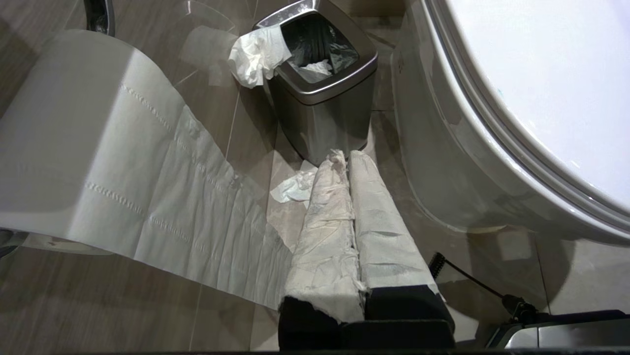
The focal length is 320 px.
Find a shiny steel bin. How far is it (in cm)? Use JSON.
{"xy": [320, 98], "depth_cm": 55.4}
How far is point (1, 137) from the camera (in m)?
0.141
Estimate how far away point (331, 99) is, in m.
0.569
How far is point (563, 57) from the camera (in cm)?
33.2
